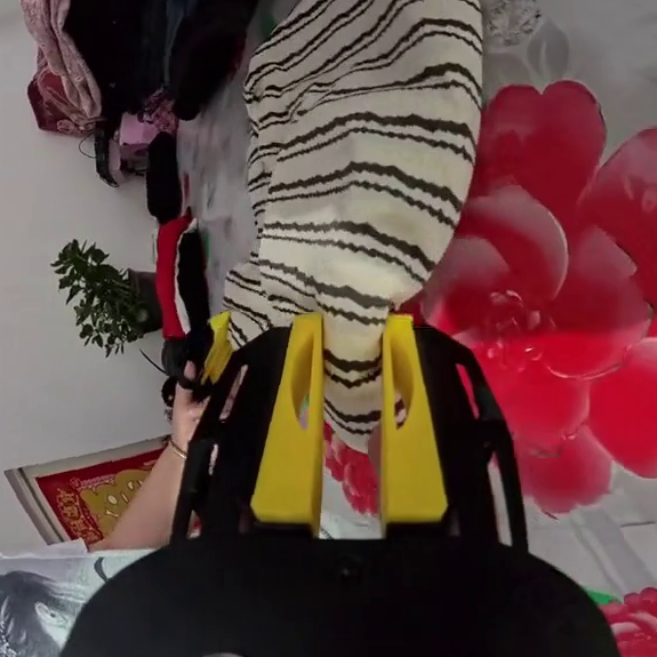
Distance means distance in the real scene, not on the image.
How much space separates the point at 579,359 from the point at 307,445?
0.10m

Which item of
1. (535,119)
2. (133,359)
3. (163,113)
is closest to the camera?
(535,119)

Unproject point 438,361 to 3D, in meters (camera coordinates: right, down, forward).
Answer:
(0.032, 0.010, 0.092)

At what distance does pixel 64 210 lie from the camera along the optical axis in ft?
3.23

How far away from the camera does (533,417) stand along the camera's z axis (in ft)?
0.38

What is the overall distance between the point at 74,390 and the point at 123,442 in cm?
32.1

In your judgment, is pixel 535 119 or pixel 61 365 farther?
pixel 61 365

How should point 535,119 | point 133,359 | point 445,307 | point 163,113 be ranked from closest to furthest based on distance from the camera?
point 535,119, point 445,307, point 163,113, point 133,359

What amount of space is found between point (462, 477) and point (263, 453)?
0.149ft

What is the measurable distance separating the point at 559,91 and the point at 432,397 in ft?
0.39

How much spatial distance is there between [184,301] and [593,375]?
0.70 metres

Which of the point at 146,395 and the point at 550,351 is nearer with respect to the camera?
the point at 550,351

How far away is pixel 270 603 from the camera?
4.0cm

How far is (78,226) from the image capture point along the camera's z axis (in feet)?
3.38

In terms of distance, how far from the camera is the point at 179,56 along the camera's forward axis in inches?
13.97

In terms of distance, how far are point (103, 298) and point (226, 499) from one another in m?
1.09

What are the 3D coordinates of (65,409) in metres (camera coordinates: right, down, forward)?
(-1.080, 0.334, 1.045)

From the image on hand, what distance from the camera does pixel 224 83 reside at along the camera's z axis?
412 millimetres

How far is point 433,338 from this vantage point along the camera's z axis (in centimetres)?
9.9

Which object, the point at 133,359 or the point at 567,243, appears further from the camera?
the point at 133,359

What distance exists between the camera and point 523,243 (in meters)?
0.11

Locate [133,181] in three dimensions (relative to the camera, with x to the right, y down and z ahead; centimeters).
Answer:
(-82.9, -61.8, 113.7)

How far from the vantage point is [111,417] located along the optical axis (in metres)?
1.18
